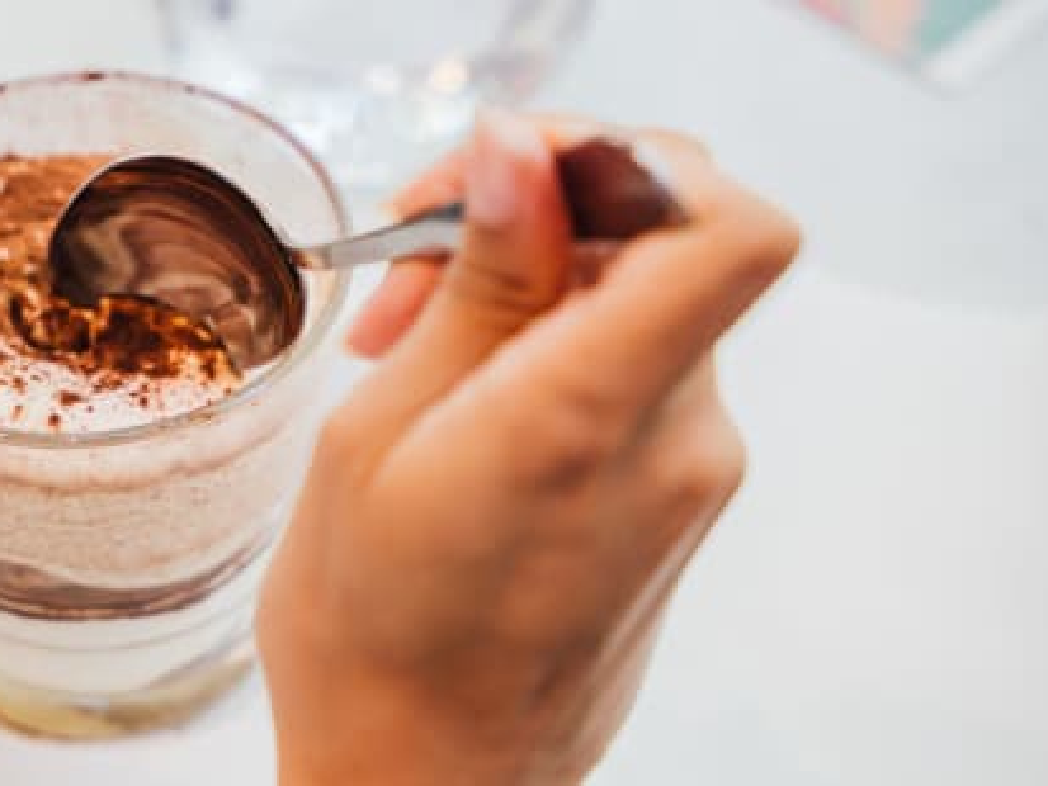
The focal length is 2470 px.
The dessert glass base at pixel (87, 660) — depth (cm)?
38.9 cm
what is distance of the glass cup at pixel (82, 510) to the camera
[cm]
35.6 cm
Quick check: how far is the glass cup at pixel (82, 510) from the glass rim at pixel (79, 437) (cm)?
1.9 cm
